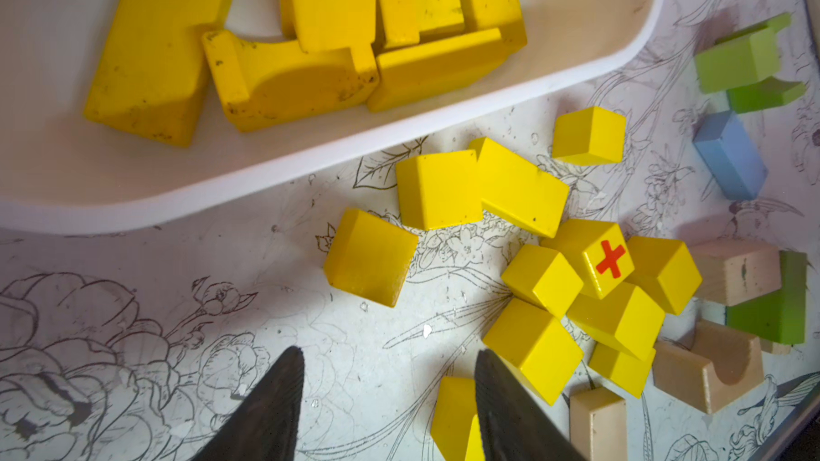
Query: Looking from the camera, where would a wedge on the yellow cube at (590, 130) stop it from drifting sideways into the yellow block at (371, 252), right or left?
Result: left
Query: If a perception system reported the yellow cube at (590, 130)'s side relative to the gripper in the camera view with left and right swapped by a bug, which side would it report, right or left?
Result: left
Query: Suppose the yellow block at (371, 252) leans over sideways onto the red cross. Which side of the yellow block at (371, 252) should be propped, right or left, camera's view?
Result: right
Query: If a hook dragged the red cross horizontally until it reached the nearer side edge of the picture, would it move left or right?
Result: right
